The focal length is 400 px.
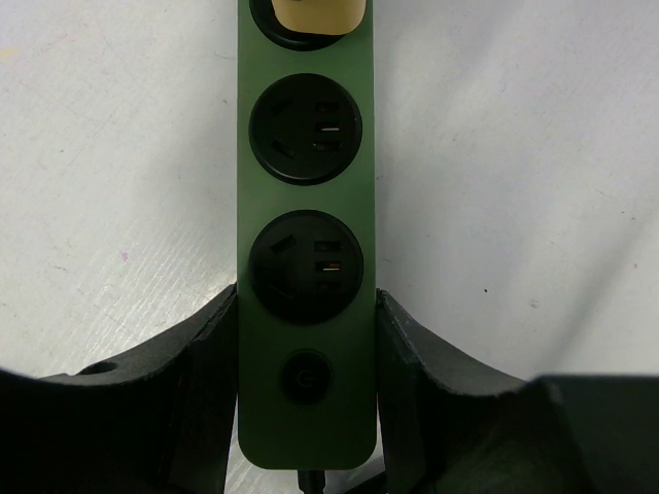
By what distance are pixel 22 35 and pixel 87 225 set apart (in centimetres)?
8.0

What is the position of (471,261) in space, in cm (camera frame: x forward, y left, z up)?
(16.1, -5.7, -0.5)

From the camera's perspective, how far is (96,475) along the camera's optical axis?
0.180 ft

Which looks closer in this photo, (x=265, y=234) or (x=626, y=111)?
(x=265, y=234)

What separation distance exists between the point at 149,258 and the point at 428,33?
144 mm

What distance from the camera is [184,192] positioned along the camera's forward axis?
15.9 centimetres

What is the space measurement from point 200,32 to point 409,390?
15.6 centimetres

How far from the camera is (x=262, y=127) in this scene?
126 mm

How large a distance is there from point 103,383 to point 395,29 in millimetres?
161

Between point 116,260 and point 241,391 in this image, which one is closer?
point 241,391

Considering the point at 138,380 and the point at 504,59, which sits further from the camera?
the point at 504,59

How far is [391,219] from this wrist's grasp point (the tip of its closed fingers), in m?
0.044

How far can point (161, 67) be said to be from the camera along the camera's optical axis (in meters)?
0.159

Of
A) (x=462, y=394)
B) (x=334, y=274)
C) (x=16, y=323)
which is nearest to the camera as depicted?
(x=462, y=394)

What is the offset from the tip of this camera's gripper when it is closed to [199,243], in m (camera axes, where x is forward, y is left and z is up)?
(0.009, 0.045, 0.020)

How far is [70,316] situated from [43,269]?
0.021 metres

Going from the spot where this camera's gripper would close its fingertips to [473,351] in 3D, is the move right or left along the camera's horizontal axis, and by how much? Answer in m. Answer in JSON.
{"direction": "right", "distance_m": 0.064}

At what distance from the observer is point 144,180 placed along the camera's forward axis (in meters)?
0.159

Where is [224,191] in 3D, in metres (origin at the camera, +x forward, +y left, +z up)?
(0.159, 0.041, 0.023)

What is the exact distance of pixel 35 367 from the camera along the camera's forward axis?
0.513 feet

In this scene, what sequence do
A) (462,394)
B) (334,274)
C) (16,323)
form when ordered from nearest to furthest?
(462,394)
(334,274)
(16,323)

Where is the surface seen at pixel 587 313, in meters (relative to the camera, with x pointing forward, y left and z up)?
(0.161, -0.105, -0.026)

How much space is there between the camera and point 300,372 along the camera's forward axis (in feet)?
0.411

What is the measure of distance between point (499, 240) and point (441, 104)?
6.0cm

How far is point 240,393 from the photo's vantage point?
12.6 centimetres

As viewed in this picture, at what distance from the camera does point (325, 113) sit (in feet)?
0.413

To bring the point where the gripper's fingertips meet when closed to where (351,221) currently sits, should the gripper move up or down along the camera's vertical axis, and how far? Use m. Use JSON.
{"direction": "up", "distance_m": 0.027}
